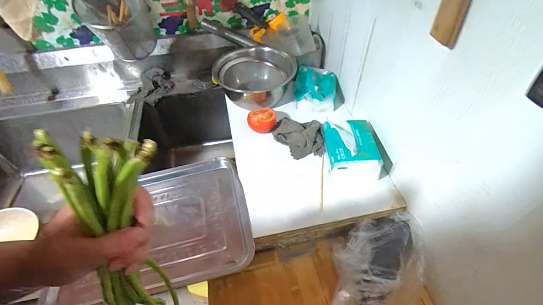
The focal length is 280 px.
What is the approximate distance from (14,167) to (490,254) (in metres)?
1.24

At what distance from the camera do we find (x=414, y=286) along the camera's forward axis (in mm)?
496

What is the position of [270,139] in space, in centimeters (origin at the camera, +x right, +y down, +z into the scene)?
(-0.3, -2.9, 64.4)

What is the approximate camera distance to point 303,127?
0.63 m

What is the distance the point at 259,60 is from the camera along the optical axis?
775 mm

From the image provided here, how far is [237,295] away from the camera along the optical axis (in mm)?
501

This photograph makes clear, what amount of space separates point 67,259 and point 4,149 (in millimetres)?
947

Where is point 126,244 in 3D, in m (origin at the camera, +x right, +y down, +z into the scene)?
(-0.115, 0.074, 0.221)

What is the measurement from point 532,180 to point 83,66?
3.315ft

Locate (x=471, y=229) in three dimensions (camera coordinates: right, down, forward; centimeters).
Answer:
(26.8, 10.3, 37.3)

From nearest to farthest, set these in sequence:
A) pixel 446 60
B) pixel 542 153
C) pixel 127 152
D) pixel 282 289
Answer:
pixel 127 152 < pixel 542 153 < pixel 446 60 < pixel 282 289

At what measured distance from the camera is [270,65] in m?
0.75

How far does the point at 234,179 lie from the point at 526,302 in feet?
1.52

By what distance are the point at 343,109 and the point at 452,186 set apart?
0.37 metres

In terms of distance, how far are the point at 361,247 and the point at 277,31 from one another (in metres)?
0.59

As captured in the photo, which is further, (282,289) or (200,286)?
(200,286)

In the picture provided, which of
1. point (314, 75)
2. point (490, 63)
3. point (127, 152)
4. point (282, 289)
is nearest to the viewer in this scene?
point (127, 152)

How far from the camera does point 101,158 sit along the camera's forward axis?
0.19m

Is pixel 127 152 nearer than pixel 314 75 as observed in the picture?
Yes

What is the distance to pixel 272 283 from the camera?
0.51m

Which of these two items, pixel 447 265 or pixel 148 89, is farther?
pixel 148 89

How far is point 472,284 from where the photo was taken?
391 millimetres

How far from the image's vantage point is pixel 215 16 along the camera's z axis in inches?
32.56
